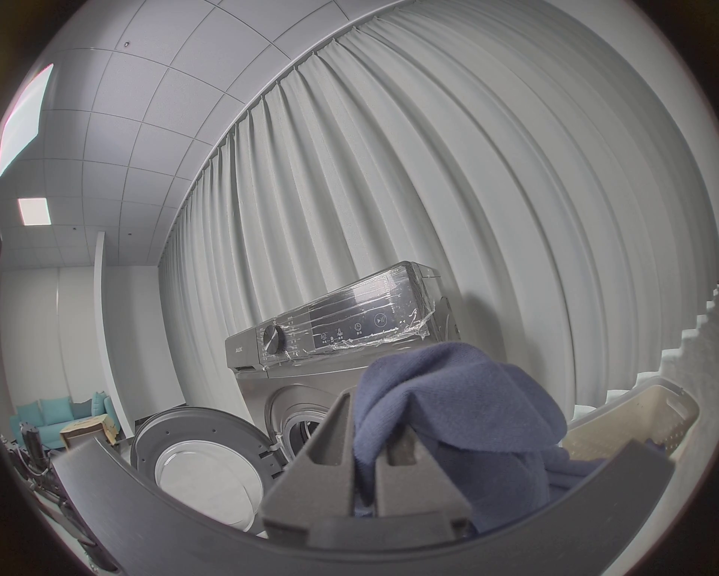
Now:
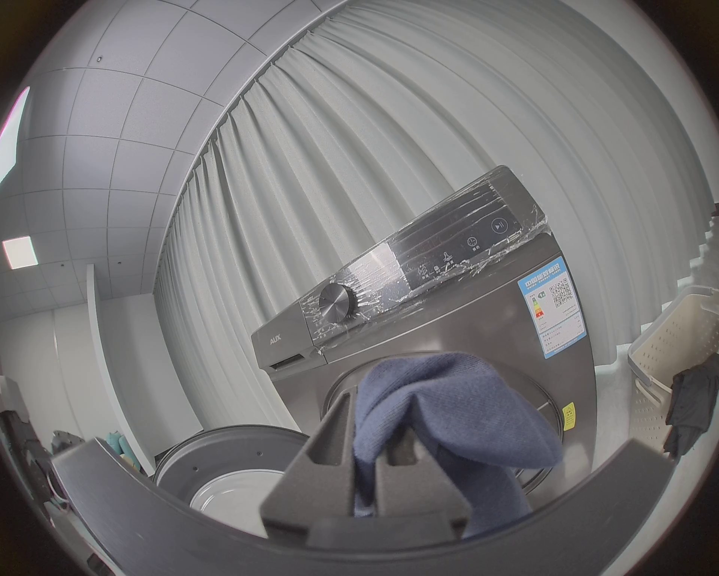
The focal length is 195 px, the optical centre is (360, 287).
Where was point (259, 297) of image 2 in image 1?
[250, 296]
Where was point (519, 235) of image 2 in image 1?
[394, 331]
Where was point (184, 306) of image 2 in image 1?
[184, 287]
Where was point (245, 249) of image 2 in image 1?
[244, 249]
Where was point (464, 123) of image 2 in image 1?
[459, 161]
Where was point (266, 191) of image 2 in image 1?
[269, 198]
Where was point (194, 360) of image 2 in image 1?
[187, 339]
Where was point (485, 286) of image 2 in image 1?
[365, 360]
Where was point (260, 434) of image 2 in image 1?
[217, 418]
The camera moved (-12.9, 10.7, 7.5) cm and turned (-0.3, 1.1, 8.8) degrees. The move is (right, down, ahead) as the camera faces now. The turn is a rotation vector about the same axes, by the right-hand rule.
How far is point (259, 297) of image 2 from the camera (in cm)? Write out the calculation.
Same point in image 1: (250, 296)
Lens distortion: too large to triangulate
Depth: about 115.2 cm
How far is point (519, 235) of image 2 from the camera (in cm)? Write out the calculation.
Same point in image 1: (394, 331)
Lens distortion: too large to triangulate
Depth: about 17.5 cm
